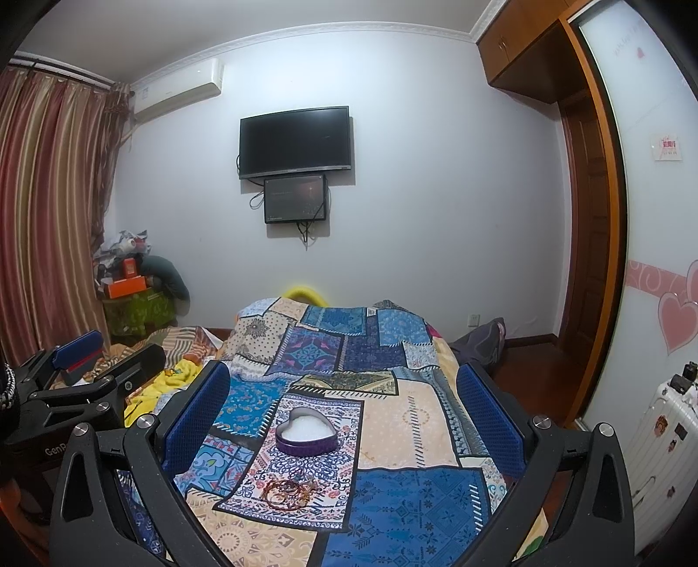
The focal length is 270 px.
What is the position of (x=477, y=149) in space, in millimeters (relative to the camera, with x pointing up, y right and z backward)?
(954, 946, -1496)

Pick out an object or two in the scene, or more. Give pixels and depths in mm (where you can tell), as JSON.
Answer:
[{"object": "bangles", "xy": [286, 491]}, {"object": "box", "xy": [306, 433], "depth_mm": 406}, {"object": "white suitcase", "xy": [663, 436]}]

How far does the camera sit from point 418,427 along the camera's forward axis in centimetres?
44.3

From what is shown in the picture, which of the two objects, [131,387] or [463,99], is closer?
[131,387]

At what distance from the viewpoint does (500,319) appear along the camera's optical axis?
1.602 m

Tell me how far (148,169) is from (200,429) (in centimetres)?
241.2

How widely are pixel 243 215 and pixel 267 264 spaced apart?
376 mm

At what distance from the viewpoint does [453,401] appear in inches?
21.68

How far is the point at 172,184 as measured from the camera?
5.464 feet

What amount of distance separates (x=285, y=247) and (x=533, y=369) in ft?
6.371

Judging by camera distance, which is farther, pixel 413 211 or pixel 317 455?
pixel 413 211

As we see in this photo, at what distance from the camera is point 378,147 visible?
60.93 inches

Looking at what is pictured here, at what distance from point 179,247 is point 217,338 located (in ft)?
3.293

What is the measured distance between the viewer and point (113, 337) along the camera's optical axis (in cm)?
144.6

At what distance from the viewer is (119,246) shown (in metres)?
1.467

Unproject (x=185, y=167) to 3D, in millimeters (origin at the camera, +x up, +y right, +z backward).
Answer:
(909, -1161, -1633)

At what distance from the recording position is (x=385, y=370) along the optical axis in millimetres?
746

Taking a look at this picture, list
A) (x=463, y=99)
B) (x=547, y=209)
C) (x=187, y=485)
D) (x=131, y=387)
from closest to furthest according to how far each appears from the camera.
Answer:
(x=131, y=387)
(x=187, y=485)
(x=463, y=99)
(x=547, y=209)
